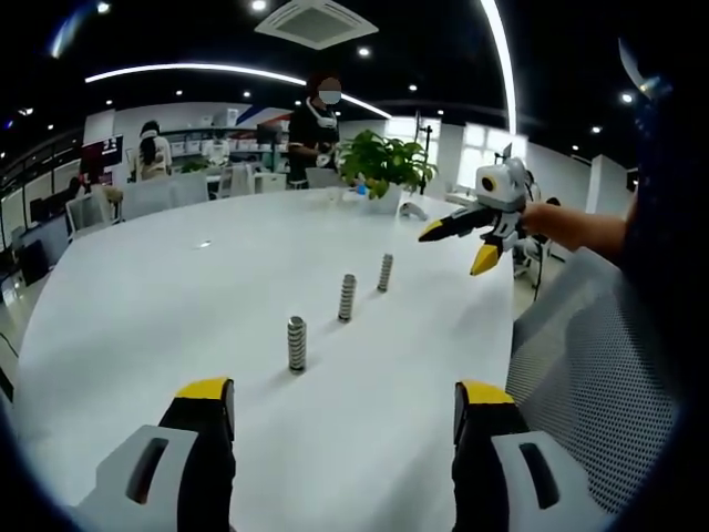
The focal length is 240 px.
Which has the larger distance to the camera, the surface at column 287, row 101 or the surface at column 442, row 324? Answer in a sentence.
The surface at column 287, row 101 is the farther one.
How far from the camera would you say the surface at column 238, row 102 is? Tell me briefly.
Depth: 3.52 m.
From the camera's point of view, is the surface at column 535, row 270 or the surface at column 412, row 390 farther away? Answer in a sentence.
The surface at column 535, row 270 is the more distant one.
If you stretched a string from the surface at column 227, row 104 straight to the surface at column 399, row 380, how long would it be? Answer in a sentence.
The distance is about 5.51 m.
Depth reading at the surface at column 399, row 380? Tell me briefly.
About 0.20 m from the camera.
